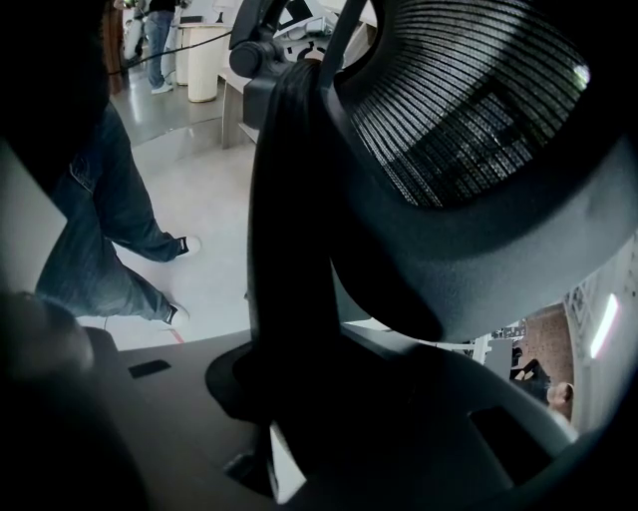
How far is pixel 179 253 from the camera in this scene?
2.538 ft

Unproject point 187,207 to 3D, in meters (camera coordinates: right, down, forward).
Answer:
(-0.937, -0.312, 0.881)

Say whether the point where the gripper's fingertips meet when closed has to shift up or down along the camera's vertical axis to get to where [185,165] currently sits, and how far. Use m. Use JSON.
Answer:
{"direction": "up", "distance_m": 0.773}

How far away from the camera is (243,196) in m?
1.091

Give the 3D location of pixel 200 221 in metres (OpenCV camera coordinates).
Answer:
(-0.812, -0.203, 0.898)

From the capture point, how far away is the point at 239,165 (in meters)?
1.155

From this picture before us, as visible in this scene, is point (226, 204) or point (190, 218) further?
point (226, 204)

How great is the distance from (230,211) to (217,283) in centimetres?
53.0

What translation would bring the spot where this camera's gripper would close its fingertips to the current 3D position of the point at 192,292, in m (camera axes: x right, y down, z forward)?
(-0.754, 0.211, 0.651)

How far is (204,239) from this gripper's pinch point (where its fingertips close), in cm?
108.2

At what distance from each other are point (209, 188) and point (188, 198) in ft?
0.585

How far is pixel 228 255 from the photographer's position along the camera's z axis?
92.1 cm

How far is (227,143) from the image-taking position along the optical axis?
1093mm

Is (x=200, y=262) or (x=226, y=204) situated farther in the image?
(x=226, y=204)

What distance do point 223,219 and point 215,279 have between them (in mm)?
433

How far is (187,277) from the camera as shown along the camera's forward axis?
0.767 metres

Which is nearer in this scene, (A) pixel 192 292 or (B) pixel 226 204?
(A) pixel 192 292

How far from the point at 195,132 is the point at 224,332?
155.5 cm

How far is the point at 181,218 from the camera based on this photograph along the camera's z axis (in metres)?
0.843

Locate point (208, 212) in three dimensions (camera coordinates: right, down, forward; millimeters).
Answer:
(-779, -274, 940)

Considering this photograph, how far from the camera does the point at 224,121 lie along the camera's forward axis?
2.871 feet

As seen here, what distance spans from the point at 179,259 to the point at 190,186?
0.591m

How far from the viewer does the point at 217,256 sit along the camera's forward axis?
0.887 metres

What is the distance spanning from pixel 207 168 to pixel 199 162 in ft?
0.374
